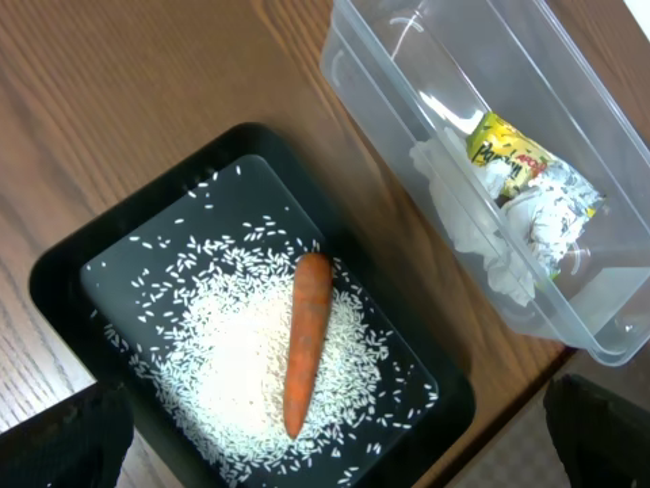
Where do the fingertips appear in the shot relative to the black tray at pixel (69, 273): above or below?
In the shot, the fingertips are below the black tray at pixel (69, 273).

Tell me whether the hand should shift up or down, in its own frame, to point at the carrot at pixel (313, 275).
For pointing at the carrot at pixel (313, 275), the required vertical shift in the tool frame is down.

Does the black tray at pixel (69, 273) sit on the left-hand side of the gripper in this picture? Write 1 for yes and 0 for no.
1

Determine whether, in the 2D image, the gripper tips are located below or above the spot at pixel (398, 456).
In the 2D image, the gripper tips are above the spot at pixel (398, 456).

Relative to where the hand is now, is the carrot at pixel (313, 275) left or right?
For the carrot at pixel (313, 275), it's left.

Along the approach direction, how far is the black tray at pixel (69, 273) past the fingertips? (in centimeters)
Close to 18.8 cm.

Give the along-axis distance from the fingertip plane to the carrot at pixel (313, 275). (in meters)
It's 0.201 m.

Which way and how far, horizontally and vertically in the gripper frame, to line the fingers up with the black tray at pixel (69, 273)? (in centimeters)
Go 18.1 cm to the left and 7.6 cm down.

